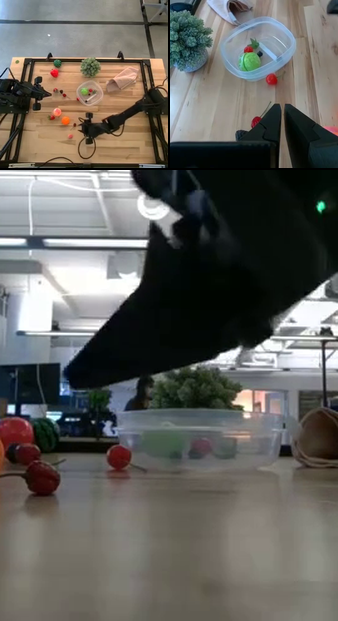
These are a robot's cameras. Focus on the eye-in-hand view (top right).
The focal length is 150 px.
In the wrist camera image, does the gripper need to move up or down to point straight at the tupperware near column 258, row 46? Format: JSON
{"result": "up"}
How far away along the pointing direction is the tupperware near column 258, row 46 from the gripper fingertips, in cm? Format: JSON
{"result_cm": 33.8}
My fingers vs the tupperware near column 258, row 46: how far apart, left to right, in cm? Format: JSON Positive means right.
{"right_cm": -4.7}
